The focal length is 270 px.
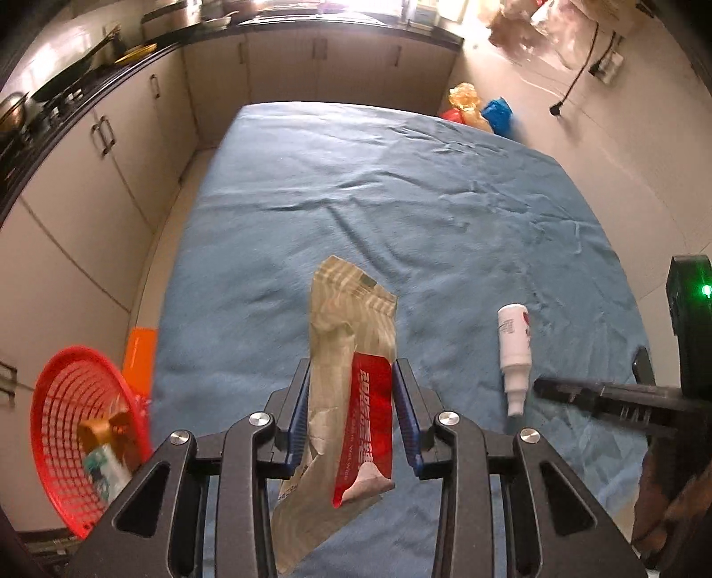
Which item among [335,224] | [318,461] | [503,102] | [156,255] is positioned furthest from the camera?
[156,255]

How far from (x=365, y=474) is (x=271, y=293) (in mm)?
165

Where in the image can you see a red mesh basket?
(58, 400)

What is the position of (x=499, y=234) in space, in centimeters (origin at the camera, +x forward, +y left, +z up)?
(29.8, -17.9, 7.7)

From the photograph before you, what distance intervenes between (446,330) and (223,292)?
193 mm

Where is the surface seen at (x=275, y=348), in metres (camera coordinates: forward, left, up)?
(0.198, 0.060, -0.040)

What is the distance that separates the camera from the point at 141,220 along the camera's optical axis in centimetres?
85.6

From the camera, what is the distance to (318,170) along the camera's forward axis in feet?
0.978

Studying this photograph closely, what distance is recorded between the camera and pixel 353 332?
10.0 cm

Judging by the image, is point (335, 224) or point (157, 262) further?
point (157, 262)

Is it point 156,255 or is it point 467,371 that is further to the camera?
point 156,255

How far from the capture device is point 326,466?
0.074 m

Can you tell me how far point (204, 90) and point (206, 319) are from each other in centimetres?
156.3

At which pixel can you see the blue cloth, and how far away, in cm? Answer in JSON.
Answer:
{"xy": [401, 200], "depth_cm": 29.3}

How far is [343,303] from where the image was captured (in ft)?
0.334

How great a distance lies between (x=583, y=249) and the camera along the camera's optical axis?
1.077 feet

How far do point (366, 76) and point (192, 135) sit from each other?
1.041 m

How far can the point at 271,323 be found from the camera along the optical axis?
20.6 centimetres

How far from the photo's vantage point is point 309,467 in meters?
0.072
